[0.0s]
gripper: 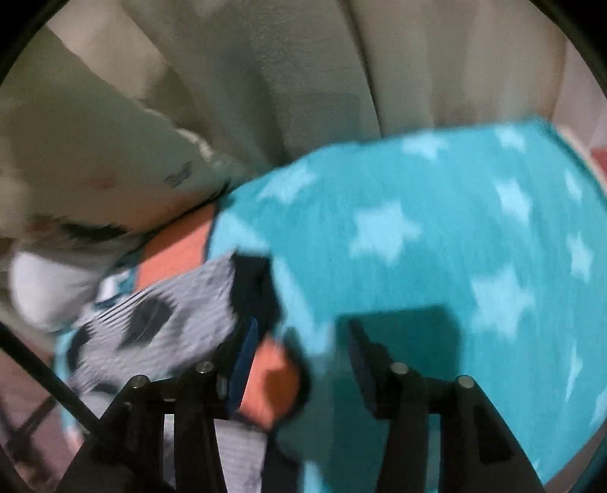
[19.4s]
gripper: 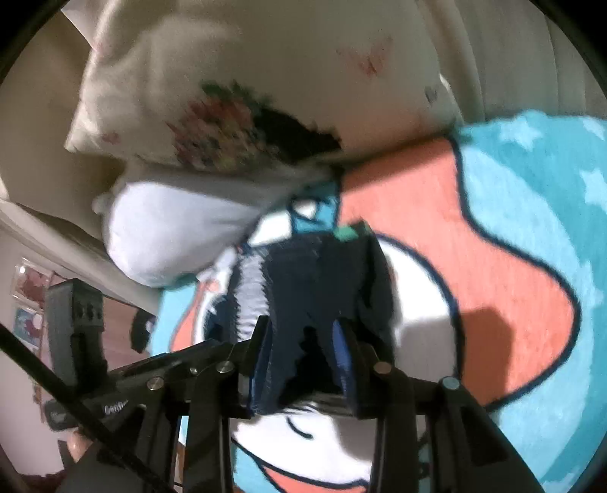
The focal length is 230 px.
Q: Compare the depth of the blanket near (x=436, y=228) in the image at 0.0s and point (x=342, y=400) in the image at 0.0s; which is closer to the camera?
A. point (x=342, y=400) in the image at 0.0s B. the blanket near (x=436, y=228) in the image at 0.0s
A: A.
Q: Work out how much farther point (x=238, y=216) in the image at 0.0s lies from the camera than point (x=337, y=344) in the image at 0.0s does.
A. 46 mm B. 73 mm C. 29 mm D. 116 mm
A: B.
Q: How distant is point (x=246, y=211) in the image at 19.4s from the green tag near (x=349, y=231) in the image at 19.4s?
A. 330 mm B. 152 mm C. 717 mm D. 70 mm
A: B.
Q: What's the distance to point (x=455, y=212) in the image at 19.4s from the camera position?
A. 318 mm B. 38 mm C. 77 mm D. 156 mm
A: D.
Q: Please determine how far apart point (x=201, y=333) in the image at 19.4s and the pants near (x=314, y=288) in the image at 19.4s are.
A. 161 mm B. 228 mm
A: B.
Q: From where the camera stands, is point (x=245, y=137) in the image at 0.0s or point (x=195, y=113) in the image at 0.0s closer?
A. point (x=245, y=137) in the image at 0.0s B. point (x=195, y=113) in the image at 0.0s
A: B.
